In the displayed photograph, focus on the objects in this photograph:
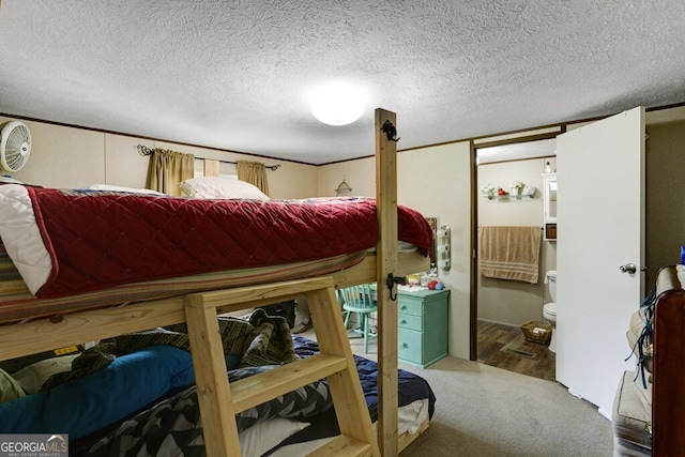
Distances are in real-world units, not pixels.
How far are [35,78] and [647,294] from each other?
440 cm

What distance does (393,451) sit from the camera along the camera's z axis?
1.70 meters

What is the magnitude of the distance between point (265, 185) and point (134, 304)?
11.1 ft

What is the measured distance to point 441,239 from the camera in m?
3.73

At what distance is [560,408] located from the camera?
257 centimetres

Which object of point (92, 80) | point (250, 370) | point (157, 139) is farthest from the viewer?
point (157, 139)

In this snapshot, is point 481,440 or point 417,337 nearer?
point 481,440

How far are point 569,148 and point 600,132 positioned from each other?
0.29 m

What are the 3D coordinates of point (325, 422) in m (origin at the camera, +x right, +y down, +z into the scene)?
(-0.08, 0.95, 1.63)

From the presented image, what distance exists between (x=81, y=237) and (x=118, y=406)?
3.17 feet

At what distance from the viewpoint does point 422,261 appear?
1.96 meters

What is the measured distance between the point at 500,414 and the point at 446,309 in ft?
4.23

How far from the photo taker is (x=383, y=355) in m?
1.65

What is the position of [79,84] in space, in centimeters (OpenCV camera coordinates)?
(-162, -89, 205)

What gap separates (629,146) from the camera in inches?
90.7

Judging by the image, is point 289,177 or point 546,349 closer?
point 546,349

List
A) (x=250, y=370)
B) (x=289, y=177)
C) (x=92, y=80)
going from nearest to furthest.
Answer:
1. (x=250, y=370)
2. (x=92, y=80)
3. (x=289, y=177)

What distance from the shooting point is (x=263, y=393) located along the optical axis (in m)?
1.02

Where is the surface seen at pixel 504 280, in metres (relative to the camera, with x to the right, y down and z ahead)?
(2.33, 0.75, 4.78)

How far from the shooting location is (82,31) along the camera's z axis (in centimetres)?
149

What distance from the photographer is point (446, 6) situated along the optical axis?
4.47 ft

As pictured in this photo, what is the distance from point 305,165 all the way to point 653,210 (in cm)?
383

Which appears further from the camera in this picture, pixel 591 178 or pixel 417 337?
pixel 417 337
